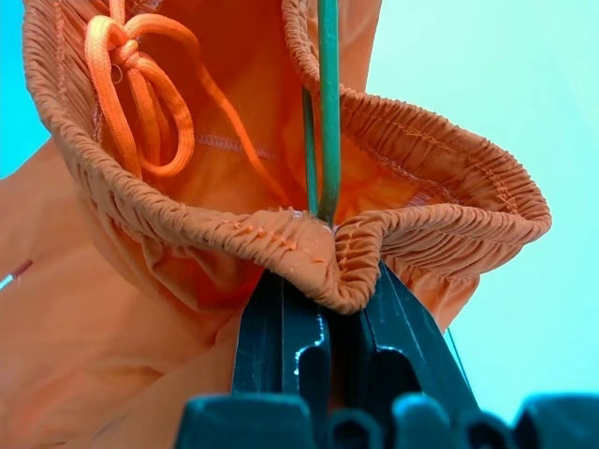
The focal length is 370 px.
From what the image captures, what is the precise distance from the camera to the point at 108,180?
0.227 feet

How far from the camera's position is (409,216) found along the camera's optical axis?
0.248 feet

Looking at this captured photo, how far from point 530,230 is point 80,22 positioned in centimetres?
12.8

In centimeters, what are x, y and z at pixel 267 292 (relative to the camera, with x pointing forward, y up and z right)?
(6.7, -1.3, -0.5)

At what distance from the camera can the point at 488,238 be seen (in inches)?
3.53

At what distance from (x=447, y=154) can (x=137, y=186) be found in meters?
0.079

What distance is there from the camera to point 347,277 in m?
0.066

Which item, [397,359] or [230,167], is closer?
[397,359]

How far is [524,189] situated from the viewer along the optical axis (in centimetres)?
9.4

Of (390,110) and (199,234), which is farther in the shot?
(390,110)

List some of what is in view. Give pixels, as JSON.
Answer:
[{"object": "green wire", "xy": [328, 111]}]

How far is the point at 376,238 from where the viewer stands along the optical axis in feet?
0.227

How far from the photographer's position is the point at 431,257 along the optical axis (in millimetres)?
93

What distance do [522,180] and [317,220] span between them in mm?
58

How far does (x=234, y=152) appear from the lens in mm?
148

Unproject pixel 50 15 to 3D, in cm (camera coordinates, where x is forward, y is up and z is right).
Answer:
(9.2, 5.3, -6.2)

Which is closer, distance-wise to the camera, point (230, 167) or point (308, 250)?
point (308, 250)

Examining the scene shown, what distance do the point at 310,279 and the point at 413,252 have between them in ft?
0.129
